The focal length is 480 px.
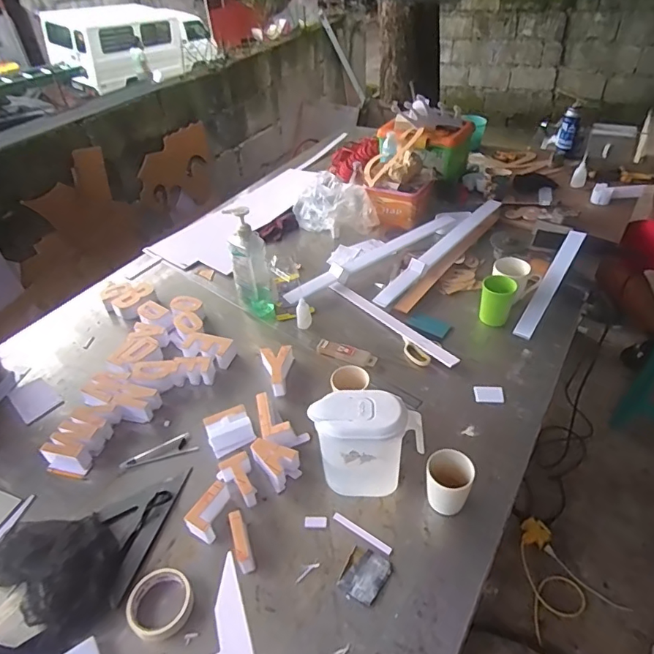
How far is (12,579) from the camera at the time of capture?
2.537 ft

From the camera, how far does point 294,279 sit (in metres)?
1.35

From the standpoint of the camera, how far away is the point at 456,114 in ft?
5.58

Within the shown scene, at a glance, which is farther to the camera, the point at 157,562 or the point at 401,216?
the point at 401,216

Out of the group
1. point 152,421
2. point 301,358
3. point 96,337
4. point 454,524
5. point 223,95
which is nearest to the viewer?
point 454,524

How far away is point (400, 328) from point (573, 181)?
941 millimetres

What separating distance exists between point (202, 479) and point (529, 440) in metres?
0.62

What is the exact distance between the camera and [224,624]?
0.54 metres

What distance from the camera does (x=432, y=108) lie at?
5.414 ft

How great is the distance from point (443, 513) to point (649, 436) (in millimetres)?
1422

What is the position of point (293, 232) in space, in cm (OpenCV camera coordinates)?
(-11.0, -31.7, 159.2)

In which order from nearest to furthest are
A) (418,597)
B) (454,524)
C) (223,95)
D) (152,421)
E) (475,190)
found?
(418,597) < (454,524) < (152,421) < (475,190) < (223,95)

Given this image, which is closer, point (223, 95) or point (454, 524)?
point (454, 524)

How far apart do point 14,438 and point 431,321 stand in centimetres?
96.9

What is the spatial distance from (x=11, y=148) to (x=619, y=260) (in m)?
2.12

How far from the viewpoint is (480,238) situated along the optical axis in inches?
56.20

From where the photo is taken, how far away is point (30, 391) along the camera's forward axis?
113.2 centimetres

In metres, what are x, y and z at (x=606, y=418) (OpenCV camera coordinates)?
(1.061, 0.343, 1.853)

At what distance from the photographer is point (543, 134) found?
2.40 m

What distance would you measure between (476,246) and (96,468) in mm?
1126

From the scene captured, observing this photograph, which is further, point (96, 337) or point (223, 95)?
point (223, 95)

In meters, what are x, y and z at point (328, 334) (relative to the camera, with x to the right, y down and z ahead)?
(0.003, 0.017, 1.202)

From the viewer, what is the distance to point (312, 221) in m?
1.54
